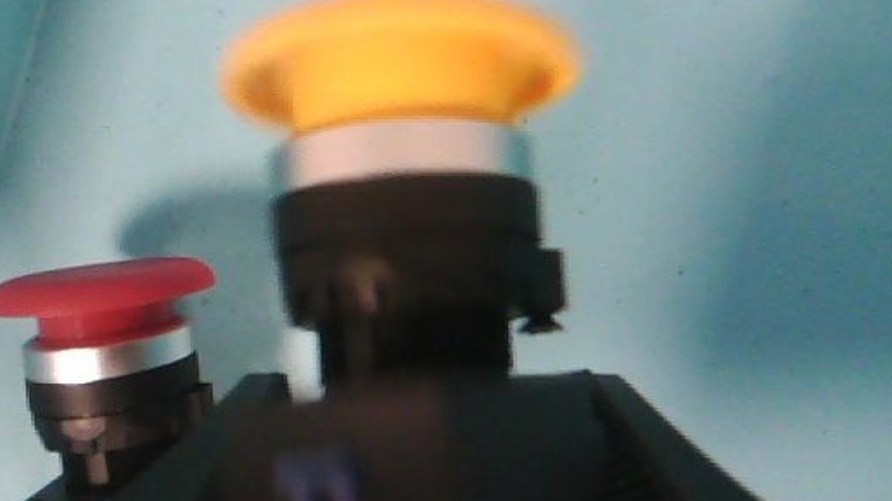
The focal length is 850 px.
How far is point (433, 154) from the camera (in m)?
0.086
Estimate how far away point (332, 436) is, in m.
0.081
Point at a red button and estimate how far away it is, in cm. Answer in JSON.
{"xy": [113, 301], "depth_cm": 15.3}
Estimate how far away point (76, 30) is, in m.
0.201
